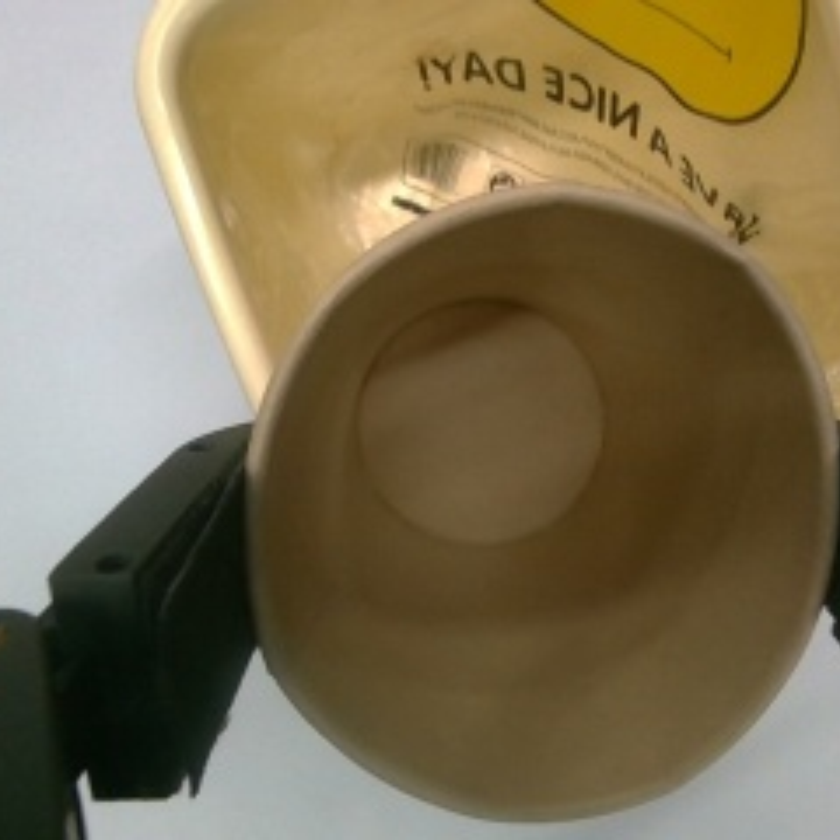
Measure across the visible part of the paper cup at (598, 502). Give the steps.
Actual span ≈ 6.9 cm
Opposite edges: (250, 502), (834, 502)
Span in the image = 834 − 250 = 584 px
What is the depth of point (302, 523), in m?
0.102
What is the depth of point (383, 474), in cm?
16.4
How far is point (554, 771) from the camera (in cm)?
9.5
